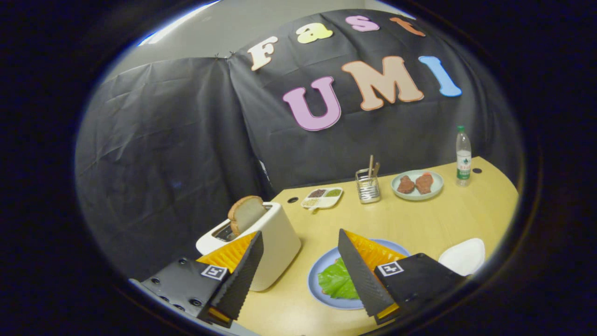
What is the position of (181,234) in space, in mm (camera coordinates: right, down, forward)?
(-589, 341, 511)

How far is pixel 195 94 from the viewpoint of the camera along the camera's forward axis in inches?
24.66

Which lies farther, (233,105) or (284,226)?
(233,105)

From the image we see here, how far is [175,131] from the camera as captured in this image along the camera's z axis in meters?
0.55

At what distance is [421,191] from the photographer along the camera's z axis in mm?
389

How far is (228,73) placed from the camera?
31.60 inches

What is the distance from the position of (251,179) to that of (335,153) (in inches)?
20.98

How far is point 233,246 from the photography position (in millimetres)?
105

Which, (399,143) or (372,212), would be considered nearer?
(372,212)

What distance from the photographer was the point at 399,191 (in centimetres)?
44.8

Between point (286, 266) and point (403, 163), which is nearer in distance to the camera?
point (286, 266)

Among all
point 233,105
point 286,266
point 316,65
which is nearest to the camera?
point 286,266

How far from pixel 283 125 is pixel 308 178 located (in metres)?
0.40

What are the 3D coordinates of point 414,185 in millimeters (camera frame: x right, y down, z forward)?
(405, 48, 444)

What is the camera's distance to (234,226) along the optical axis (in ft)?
0.82

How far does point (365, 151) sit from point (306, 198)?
407 millimetres

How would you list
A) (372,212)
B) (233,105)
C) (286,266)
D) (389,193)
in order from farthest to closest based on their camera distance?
(233,105) → (389,193) → (372,212) → (286,266)

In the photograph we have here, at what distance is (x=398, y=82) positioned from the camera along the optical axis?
1.710ft

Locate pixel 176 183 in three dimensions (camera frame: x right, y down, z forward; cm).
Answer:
(-61.1, 5.4, 55.6)

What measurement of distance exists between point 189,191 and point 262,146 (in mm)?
558

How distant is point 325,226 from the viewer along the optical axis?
44.5cm

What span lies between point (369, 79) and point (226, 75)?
96.6 cm

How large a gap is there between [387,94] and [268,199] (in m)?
1.02
